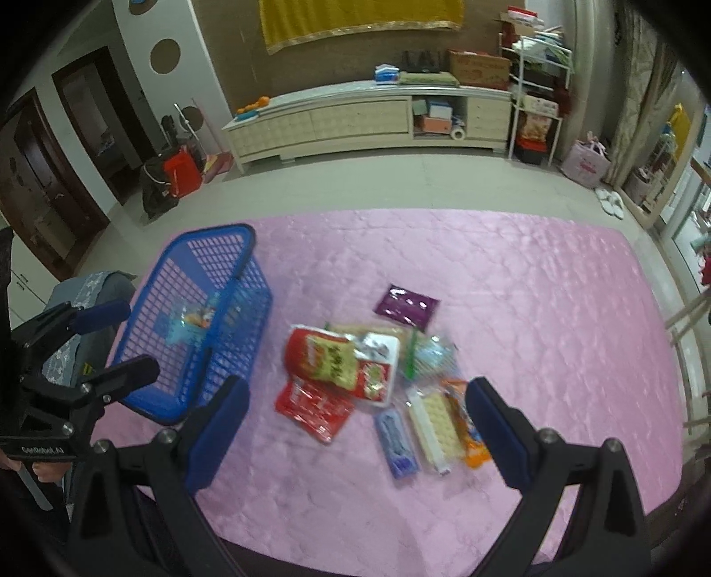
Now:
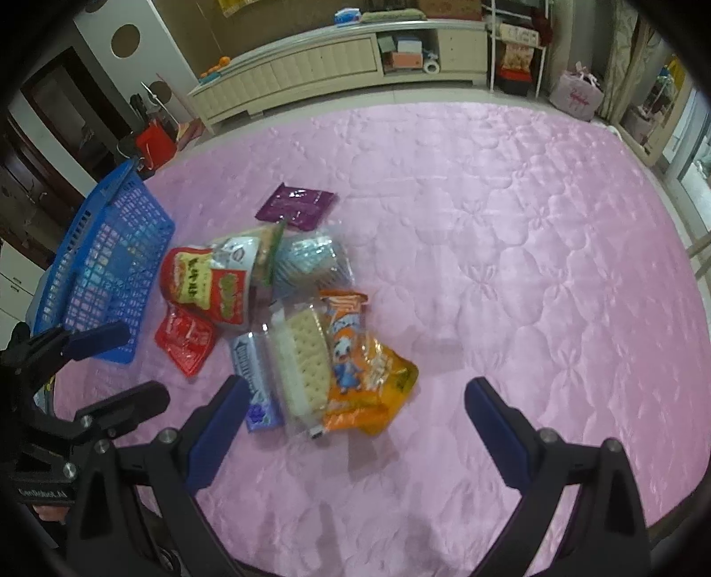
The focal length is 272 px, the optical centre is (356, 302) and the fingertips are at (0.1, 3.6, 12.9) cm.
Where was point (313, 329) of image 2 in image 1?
[443, 406]
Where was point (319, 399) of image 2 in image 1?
[449, 451]
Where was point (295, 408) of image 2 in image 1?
[433, 457]
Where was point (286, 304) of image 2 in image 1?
[418, 388]
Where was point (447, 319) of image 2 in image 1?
[514, 397]
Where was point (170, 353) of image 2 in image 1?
[300, 420]
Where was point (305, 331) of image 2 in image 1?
[436, 408]
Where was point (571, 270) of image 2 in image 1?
[584, 362]
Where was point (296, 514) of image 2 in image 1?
[423, 527]
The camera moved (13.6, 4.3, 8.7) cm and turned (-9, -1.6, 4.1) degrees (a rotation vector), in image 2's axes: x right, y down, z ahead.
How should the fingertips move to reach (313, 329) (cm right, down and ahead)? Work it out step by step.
Same point in image 1: (443, 406)
Lens distortion: too large to triangulate
Estimated depth ≈ 18.7 cm
Right of the camera = (x - centre x) × depth / focal length = (313 - 356) × 18.7 / 272 = -3.0 cm
Down from the camera = (y - centre y) × depth / focal length = (329 - 302) × 18.7 / 272 = 1.9 cm
From the fingertips = (right, down, depth) - fingertips = (-3.0, 1.9, 18.7) - (0.1, 3.6, 12.9) = (-3.1, -1.7, 5.8) cm
Is that point where the fingertips would close? no
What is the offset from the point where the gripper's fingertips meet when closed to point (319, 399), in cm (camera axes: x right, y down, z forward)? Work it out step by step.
Same point in image 1: (449, 451)
Lens distortion: too large to triangulate
Estimated depth ≈ 17.0 cm
Right of the camera ≈ -2.4 cm
Down from the camera ≈ 6.4 cm
From the fingertips = (right, down, depth) - fingertips = (-2.4, 6.4, 17.0) - (0.1, 3.6, 12.9) = (-2.5, 2.8, 4.1) cm
Is that point where the fingertips would close? no
